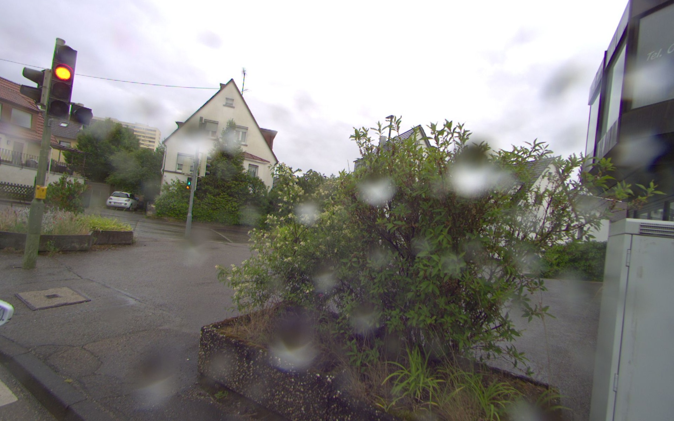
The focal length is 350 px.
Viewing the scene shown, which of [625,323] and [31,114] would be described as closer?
[625,323]

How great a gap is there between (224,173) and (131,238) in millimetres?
16597

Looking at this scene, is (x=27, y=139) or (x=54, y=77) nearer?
(x=54, y=77)

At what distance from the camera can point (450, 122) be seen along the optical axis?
6.96 feet

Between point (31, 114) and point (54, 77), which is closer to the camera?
point (54, 77)

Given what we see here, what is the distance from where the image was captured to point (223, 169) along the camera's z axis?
2444cm

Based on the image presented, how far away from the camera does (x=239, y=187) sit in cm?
2472

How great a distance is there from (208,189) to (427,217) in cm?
2424

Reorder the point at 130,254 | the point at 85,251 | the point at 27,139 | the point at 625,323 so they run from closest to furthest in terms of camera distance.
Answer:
the point at 625,323 < the point at 85,251 < the point at 130,254 < the point at 27,139

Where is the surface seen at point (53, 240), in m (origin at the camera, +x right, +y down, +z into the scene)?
(-5.40, 0.37, 6.56)

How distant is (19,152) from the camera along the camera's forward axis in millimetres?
27236

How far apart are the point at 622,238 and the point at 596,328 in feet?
15.8

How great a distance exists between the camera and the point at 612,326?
576 cm

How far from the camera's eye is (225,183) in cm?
2455

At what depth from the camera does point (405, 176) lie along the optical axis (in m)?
2.46

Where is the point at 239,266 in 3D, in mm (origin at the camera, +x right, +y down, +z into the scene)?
(-2210, 999, 7734)

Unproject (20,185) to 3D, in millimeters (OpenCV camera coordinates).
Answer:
(-22458, -2351, 24465)

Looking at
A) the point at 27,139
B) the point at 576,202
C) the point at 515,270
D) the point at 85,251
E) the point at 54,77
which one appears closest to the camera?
the point at 576,202

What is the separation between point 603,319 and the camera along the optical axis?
6157 mm

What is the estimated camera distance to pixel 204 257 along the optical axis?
8265 mm

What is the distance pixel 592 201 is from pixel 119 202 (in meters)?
32.0

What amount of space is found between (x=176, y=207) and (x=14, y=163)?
1495 cm

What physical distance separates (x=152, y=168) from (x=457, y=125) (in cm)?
3379
